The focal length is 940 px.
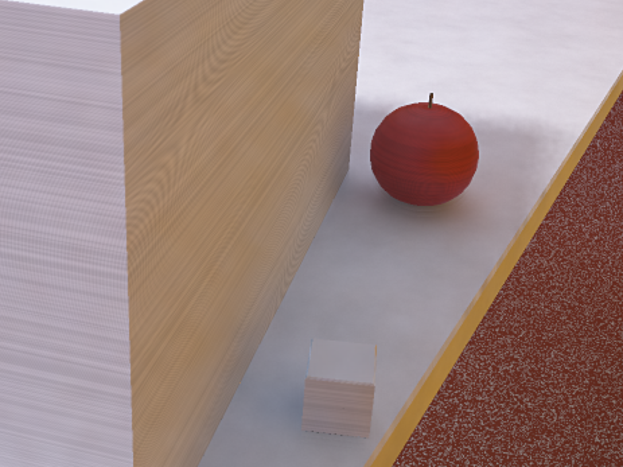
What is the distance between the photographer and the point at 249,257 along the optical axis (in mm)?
443

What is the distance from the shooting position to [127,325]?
0.300m

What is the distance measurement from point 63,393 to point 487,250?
34.9cm

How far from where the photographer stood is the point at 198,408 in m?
0.400

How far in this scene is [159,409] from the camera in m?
0.347

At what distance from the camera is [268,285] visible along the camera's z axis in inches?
19.47

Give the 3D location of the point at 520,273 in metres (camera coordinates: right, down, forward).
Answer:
(0.449, 0.087, 2.039)

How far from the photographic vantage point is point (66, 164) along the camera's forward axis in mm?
278

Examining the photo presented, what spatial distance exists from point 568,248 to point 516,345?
1.451ft

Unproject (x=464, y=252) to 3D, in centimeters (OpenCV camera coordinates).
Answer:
(9.8, 1.2, 60.1)

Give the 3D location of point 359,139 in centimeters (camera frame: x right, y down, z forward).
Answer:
(3.9, -7.6, 75.4)

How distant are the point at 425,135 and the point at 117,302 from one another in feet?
1.165

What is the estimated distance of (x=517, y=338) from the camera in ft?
5.975

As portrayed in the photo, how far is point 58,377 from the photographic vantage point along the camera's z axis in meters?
0.318

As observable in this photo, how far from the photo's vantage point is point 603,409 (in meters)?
1.647
